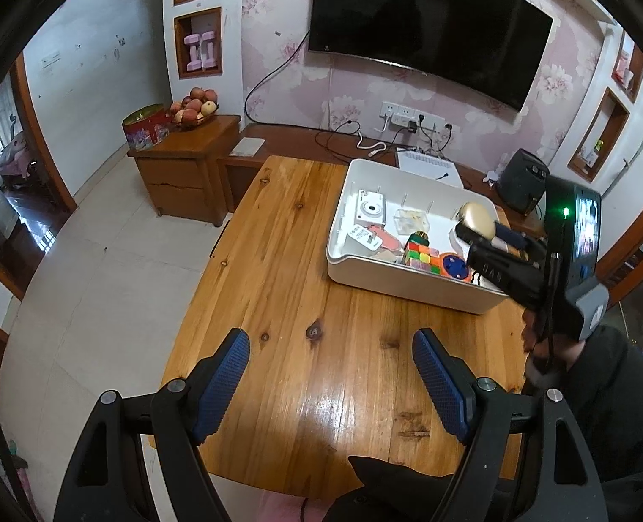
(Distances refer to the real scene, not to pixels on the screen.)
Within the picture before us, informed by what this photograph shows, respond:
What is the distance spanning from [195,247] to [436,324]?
1.20 m

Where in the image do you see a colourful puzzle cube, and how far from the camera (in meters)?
(421, 254), 0.390 meters

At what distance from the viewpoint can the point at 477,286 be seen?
1.089ft

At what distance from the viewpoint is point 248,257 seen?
0.42 meters

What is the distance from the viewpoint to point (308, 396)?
0.997ft

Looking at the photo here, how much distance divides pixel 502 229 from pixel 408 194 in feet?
0.90

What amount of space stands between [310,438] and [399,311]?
232 mm

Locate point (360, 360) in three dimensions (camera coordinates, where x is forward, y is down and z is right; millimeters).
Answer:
(339, 138, 54)

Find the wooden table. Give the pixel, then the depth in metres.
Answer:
(285, 286), 0.399 metres

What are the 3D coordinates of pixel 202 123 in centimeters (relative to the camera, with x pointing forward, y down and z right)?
(106.4, -68.6, -59.7)

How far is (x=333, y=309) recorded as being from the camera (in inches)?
15.09

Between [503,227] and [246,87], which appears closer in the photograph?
[503,227]

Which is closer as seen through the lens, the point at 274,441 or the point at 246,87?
the point at 274,441

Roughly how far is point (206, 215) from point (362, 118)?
96.8 cm

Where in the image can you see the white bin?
(412, 286)

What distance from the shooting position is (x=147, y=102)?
1688mm

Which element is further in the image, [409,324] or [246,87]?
[246,87]

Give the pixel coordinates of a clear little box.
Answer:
(410,222)

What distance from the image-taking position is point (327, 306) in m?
0.39

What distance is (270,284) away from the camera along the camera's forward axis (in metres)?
0.40

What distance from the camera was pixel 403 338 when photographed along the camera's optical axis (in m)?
0.36
